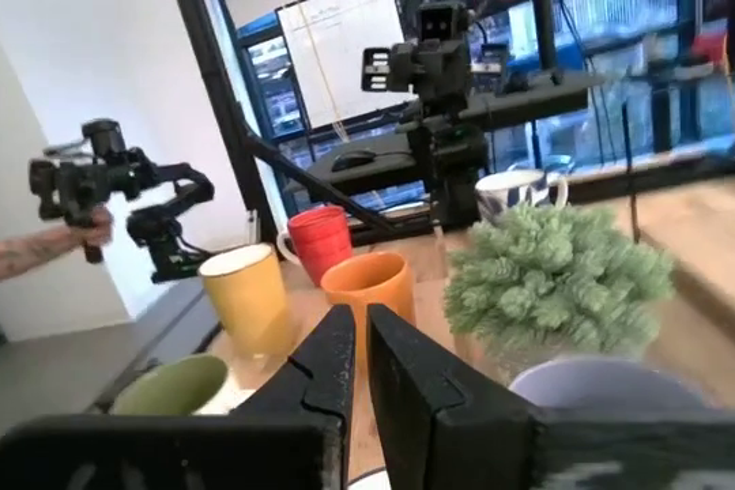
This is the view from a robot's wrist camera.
1. So is the yellowish mug at (x=238, y=272) left of the fingers, or right of them?
Left
2. Tell me if the plant at (x=557, y=281) is further right than the fingers.
Yes
3. Along the gripper's forward direction, how far do the fingertips have left to the plant at (x=557, y=281) in cm?
17.6 centimeters
4. Robot, how far forward along the gripper's pointing direction is the yellowish mug at (x=238, y=272) from your fingertips in cm?
34.4 centimeters
